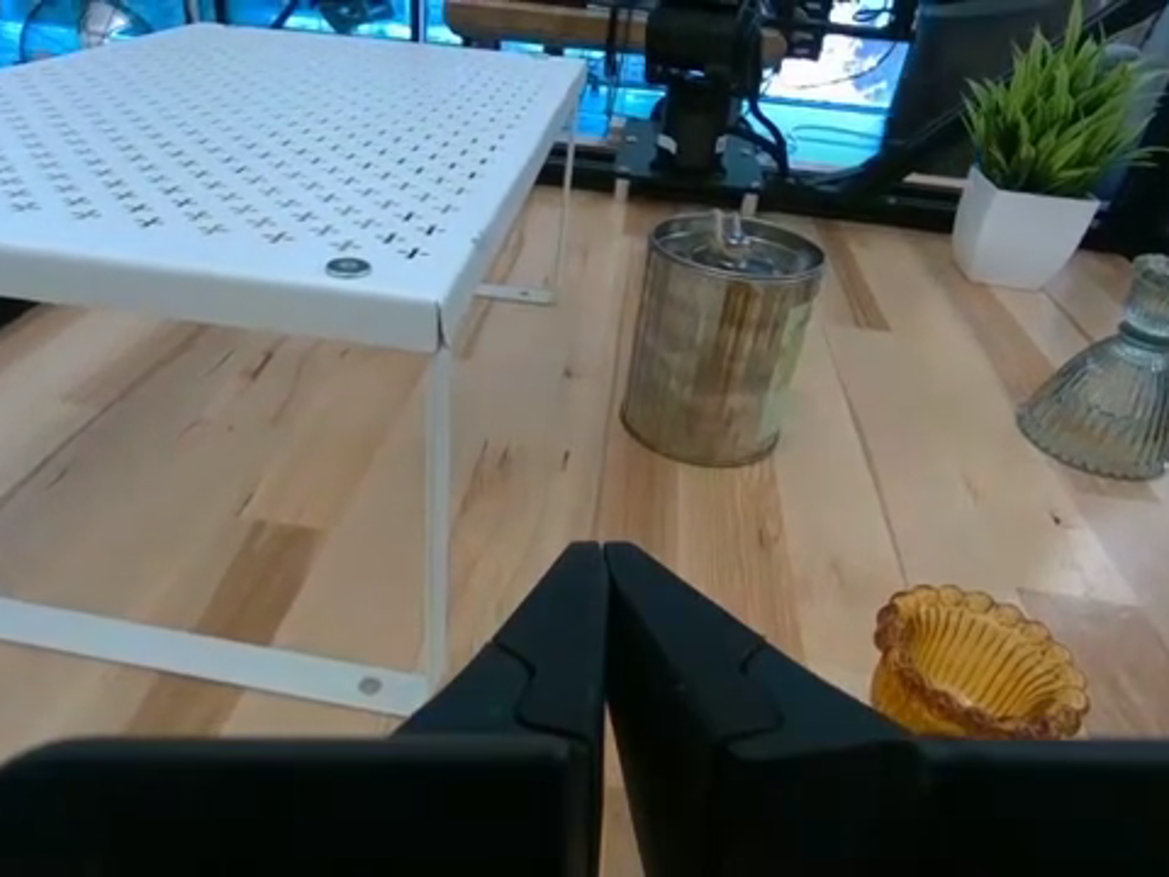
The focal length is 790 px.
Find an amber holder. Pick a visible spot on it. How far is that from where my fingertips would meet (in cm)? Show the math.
Where the fingertips would meet: pixel (607, 585), depth ≈ 11.0 cm
Amber holder: pixel (980, 663), depth ≈ 17.1 cm
Ahead = object depth − fingertip depth = 17.1 − 11.0 = 6.1 cm
Right of the fingertips ≈ 8.7 cm
Down from the fingertips ≈ 2.8 cm
Distance = √(ahead² + right² + down²) = √(6.1² + 8.7² + 2.8²) = 11.0 cm
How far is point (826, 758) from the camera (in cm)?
4.3
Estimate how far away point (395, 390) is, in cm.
42.5
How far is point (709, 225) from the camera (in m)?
0.388
